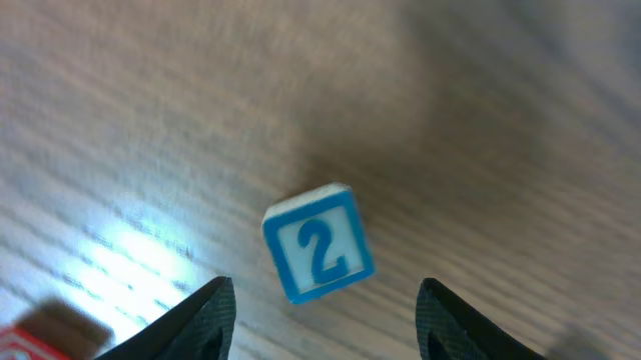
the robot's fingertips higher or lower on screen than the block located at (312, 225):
lower
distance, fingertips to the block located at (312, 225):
2.0 cm
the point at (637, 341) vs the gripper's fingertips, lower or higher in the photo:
lower
